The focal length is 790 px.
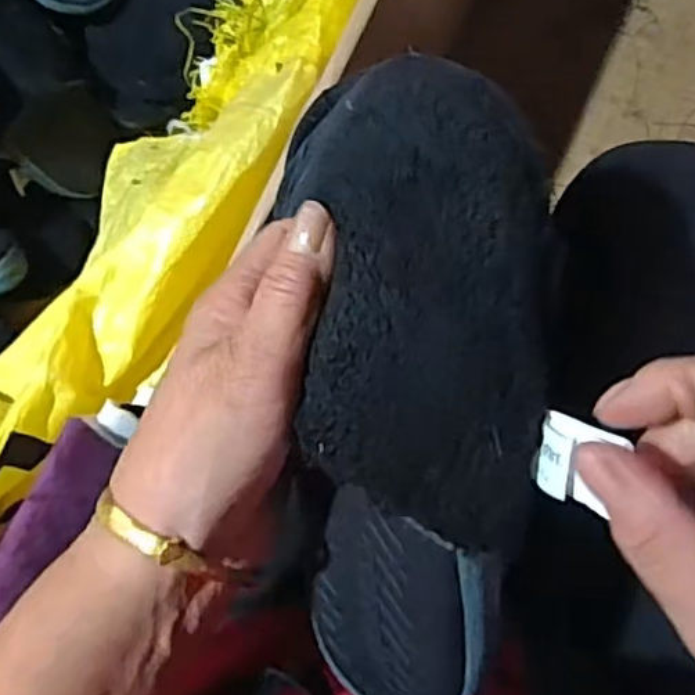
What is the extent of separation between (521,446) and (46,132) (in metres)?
0.58

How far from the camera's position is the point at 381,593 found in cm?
27.4

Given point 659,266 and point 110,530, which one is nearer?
point 110,530

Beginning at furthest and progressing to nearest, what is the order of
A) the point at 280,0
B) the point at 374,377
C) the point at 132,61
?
the point at 132,61 > the point at 280,0 > the point at 374,377

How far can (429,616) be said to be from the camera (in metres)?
0.26

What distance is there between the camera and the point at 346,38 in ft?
1.56

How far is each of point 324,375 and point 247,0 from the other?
0.46 meters

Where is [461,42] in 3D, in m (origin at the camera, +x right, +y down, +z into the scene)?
(0.112, -0.301, 0.744)

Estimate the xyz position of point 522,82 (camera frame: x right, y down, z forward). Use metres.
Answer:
(0.169, -0.257, 0.732)

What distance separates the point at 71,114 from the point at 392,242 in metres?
0.55

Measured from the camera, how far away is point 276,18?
2.010 feet

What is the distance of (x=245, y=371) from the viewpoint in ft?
0.82

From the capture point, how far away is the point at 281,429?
25.1 centimetres

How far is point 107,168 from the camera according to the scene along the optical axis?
0.70 m

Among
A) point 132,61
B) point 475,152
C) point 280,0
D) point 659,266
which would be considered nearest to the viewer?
point 475,152

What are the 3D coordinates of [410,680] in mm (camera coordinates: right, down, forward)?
(22, 109, 279)

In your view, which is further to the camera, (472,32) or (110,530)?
(472,32)

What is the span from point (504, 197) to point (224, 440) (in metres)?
0.11

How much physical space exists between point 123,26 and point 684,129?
1.752 ft

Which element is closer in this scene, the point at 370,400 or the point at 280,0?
the point at 370,400

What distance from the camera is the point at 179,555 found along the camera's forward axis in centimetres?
24.5

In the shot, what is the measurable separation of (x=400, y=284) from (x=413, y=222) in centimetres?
1.9

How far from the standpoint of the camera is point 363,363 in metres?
0.24
